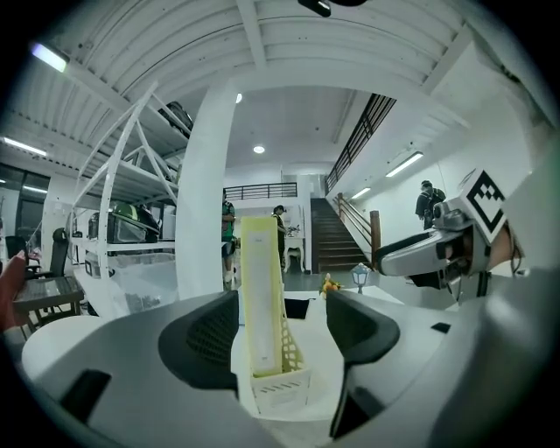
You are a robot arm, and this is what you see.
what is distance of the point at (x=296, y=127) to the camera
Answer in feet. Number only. 16.8
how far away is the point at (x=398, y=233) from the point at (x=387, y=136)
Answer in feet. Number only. 8.4
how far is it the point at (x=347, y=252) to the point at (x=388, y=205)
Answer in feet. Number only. 7.1
